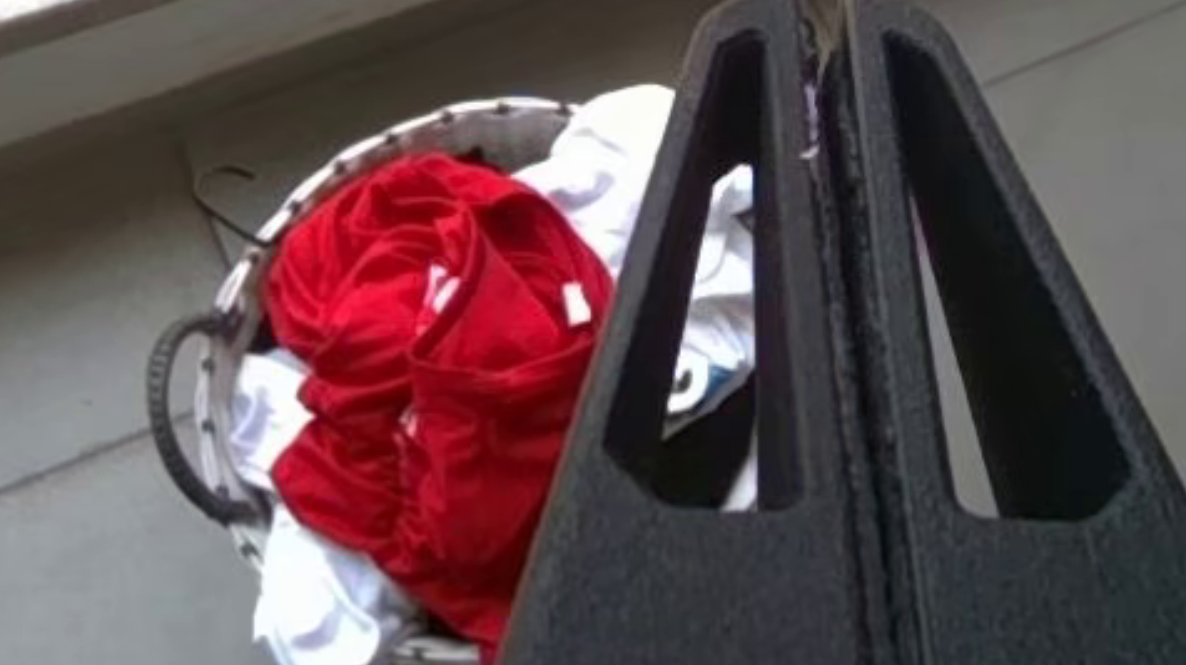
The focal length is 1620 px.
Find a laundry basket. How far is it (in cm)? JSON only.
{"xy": [499, 130], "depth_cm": 113.8}
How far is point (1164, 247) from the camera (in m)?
1.552
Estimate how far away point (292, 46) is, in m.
1.419
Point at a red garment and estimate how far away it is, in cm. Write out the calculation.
Location: (432, 292)
Edges: (355, 546), (477, 169)
Size in pixels = sqrt((477 - 355)^2 + (546 - 169)^2) = 396 px
Real size ≈ 25.4 cm
Distance = focal length * real size / size in pixels = 1620 * 25.4 / 396 = 103.9 cm
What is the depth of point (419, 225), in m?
1.037
